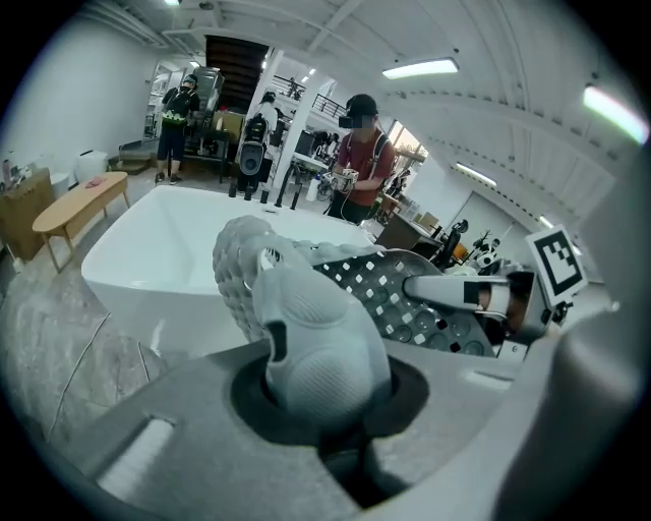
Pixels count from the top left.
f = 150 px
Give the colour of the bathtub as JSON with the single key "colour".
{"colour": "white"}
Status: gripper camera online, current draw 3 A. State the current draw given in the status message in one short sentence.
The current draw is 3 A.
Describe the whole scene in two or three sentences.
A fisheye view shows a white bathtub in a large, bright indoor space, with a bumpy grey mat with suction cups in front of it. People stand beyond the tub, one of them wearing a headset, a cap and a red shirt. A wooden bench is on the left, and equipment fills the background.
Nearer to camera: the surface at [440, 262], or the mat near [371, 291]?
the mat near [371, 291]
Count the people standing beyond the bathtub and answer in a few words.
Three people
Roughly how much farther back than the surface at [213, 180] is the surface at [312, 150] (meters)? No need to be exact.
about 0.9m
what is the distance from camera to the surface at [441, 149] minus the distance to the surface at [205, 139]
Give it in meters. No need to be exact.
about 1.3m
